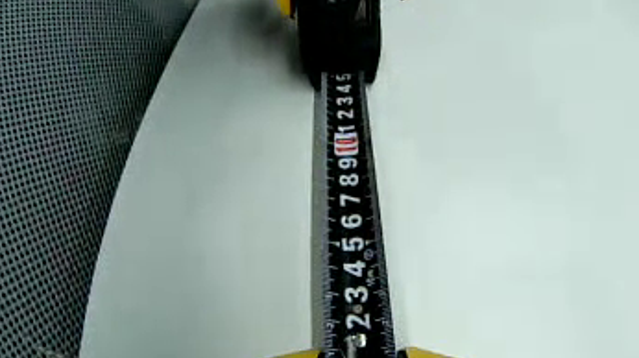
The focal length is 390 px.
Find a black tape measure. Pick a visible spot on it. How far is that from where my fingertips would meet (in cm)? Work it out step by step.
Where the fingertips would meet: pixel (374, 336), depth ≈ 12.5 cm
Black tape measure: pixel (355, 294), depth ≈ 12.8 cm
Ahead = object depth − fingertip depth = 12.8 − 12.5 = 0.3 cm
Right of the fingertips ≈ -0.6 cm
Down from the fingertips ≈ -1.5 cm
Total distance = √(ahead² + right² + down²) = √(0.3² + (-0.6)² + (-1.5)²) = 1.6 cm
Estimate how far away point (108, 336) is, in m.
0.123
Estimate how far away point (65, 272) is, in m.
0.153
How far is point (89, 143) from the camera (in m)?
0.195
